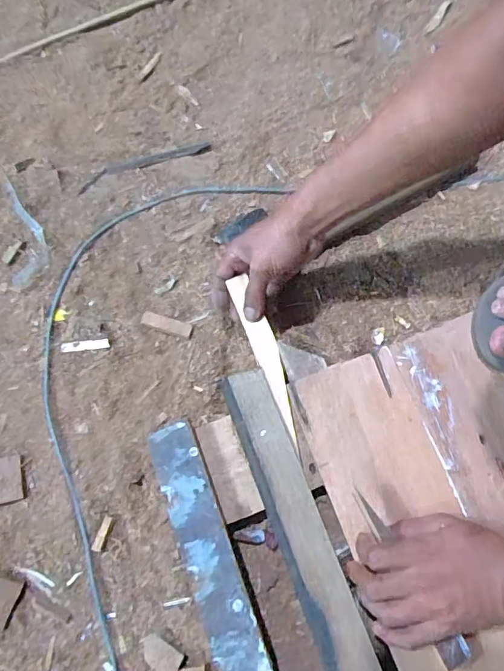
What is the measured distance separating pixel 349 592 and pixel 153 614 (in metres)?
0.207

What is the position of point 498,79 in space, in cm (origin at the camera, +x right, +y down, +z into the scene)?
(19.2, -19.9, 36.2)

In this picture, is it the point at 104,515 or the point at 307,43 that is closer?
the point at 104,515

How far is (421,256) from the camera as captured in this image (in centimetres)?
61.1

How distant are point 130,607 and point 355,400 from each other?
0.322m

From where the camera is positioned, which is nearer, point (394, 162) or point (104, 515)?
point (394, 162)

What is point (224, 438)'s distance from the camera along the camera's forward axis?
513 millimetres

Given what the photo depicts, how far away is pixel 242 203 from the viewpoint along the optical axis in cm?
63.7

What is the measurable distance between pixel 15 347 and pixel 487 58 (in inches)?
22.67

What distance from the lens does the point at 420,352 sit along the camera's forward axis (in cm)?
50.4

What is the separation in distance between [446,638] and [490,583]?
0.234 feet

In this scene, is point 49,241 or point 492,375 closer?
point 492,375

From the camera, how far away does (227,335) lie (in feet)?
1.900

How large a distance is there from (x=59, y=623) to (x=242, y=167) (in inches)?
23.45

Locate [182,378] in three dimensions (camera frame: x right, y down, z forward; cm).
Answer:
(-8.4, 5.1, 56.4)

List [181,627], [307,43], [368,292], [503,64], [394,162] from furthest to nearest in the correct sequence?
1. [307,43]
2. [368,292]
3. [181,627]
4. [394,162]
5. [503,64]

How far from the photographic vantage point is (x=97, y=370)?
1.857ft

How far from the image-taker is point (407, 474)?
476 mm

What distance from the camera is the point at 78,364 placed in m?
0.569

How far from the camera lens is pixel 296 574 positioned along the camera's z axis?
470 millimetres

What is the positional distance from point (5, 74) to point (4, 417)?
1.705ft

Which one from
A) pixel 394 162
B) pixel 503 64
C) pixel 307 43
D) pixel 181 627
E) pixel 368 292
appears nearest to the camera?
pixel 503 64

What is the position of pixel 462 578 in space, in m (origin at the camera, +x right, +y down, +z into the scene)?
(0.176, 0.204, 0.392)
